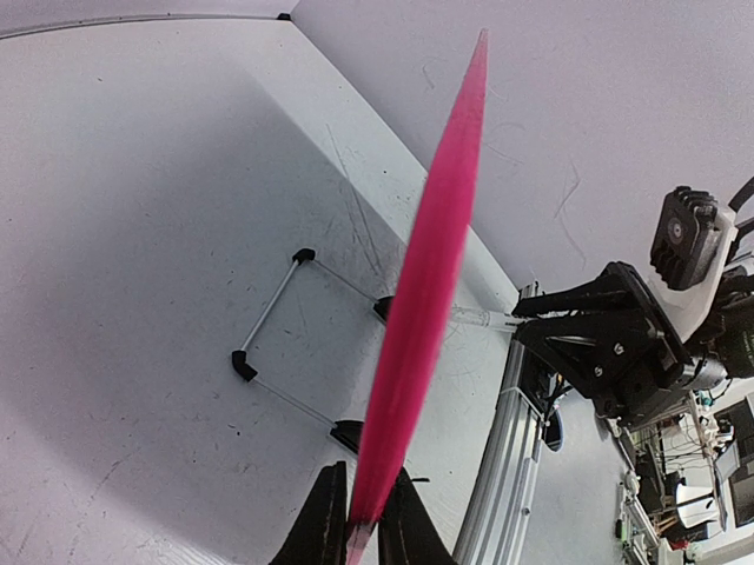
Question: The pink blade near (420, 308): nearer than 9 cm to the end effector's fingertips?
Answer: yes

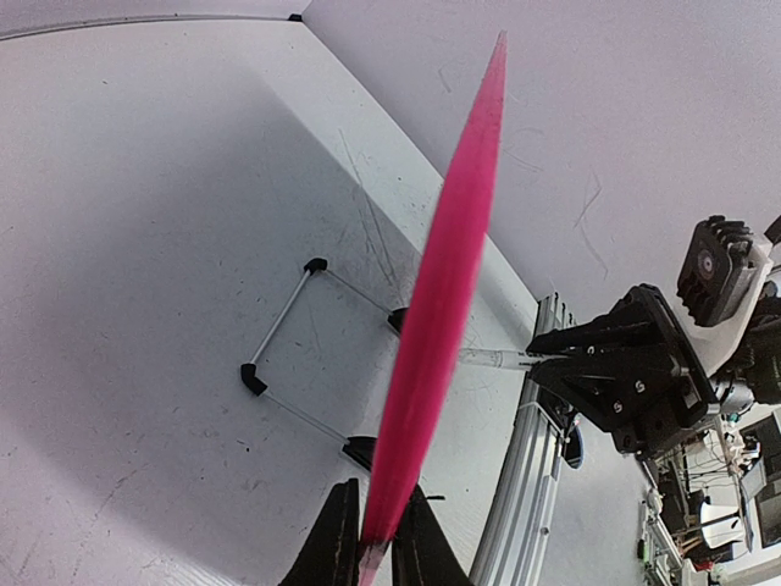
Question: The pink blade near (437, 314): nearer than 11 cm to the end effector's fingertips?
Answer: yes

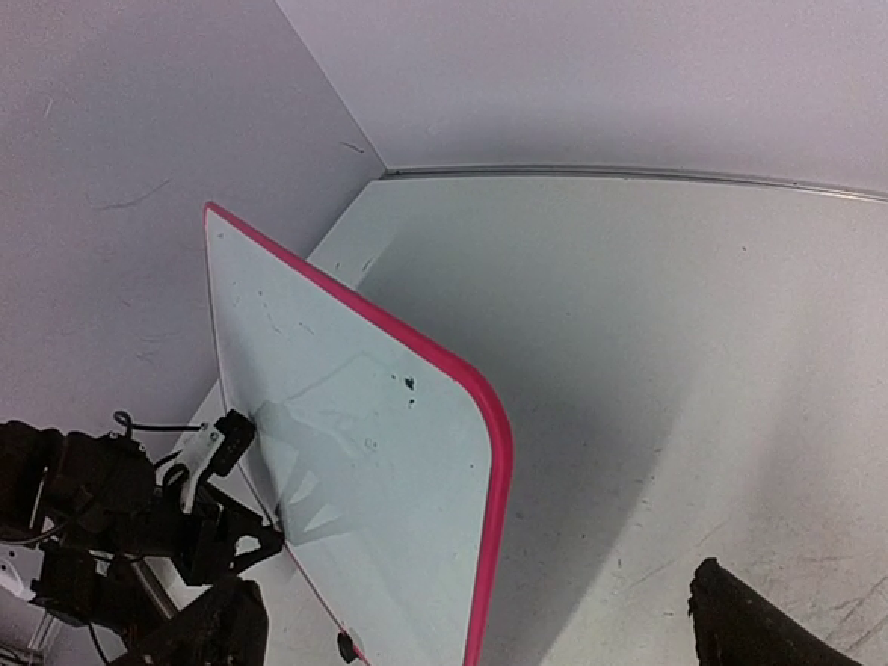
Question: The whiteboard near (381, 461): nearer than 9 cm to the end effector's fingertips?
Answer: no

